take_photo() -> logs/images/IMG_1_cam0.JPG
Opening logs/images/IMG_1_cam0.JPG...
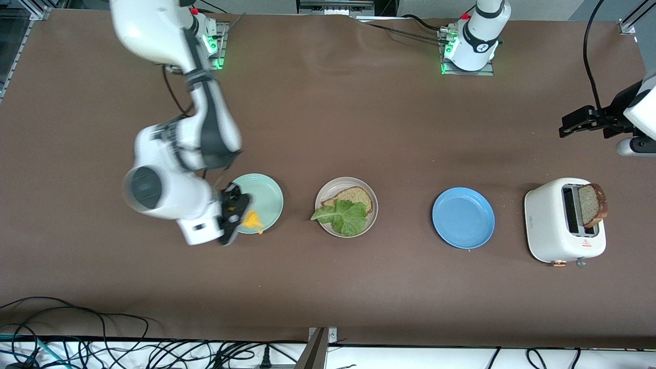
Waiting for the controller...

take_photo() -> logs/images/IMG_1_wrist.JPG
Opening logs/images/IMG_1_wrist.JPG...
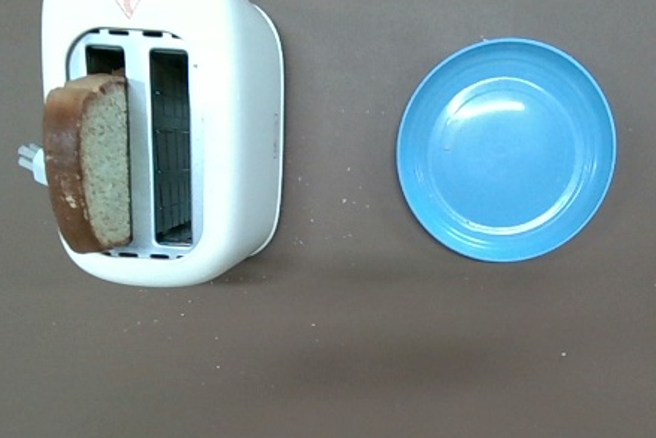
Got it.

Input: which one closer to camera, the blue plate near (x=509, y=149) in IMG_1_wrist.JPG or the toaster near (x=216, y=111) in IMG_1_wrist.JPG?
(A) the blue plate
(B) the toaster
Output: (B) the toaster
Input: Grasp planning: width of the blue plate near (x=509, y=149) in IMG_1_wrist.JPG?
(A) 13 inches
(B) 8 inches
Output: (B) 8 inches
